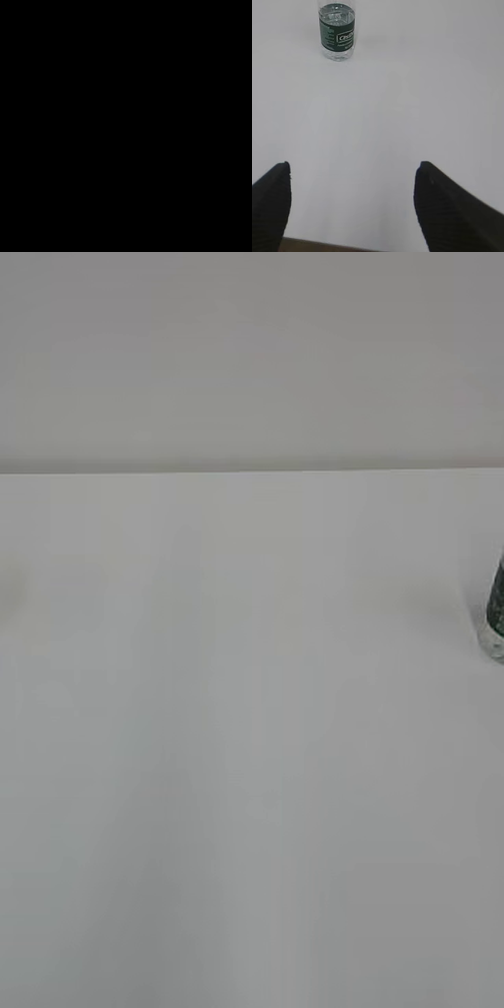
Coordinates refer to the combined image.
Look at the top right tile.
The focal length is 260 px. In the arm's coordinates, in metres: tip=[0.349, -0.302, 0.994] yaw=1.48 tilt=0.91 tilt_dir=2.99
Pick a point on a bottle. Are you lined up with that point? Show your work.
Bottle: pixel (337, 31)
Spot straight below the gripper: (333, 221)
Gap right in the image ≈ -0.001 m
Gap up in the image ≈ 0.278 m
Image right, in the arm's axes = (cos(yaw), sin(yaw)) = (cos(1.48), sin(1.48)) = (0.091, 0.996)
Image up, in the arm's axes = (-sin(yaw), cos(yaw)) = (-0.996, 0.091)
Move = gap right * image right + gap up * image up = -0.001 * (0.091, 0.996) + 0.278 * (-0.996, 0.091) = (-0.277, 0.024) m
Target = tip + move = (0.349, -0.302) + (-0.277, 0.024) = (0.072, -0.278) m
Length of the move = sqrt((-0.277)^2 + 0.024^2) = 0.278 m
Lined up (within 0.02 m)? 0.278 >= 0.02, so no
